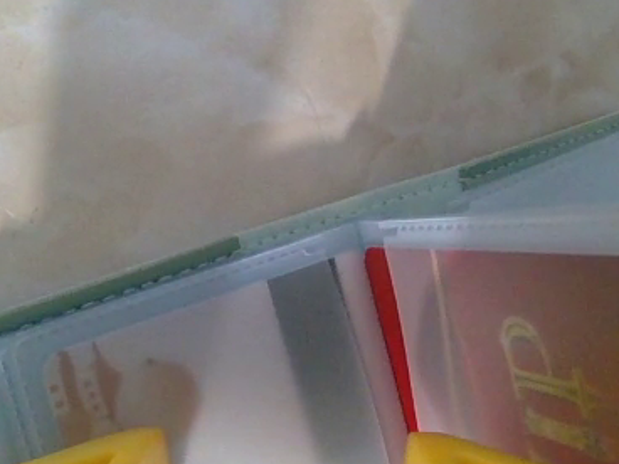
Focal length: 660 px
Okay, point (508,454) versus point (505,94): which one's closer to the camera?
Point (508,454).

How far away from the viewer does point (121,427) sit? (in centimeters) Roughly is fine.
10 cm.

For the log: distance between point (505,94) and point (508,454)? (in centimeters) Roughly is fine.
7 cm.

Estimate the camera's range to point (158,58). (in centimeters) Roughly is fine.
10 cm.

Not the pixel distance, the real one: how far is point (158,58) from point (241,345)? (in centimeters) Roughly is fine.
5 cm.

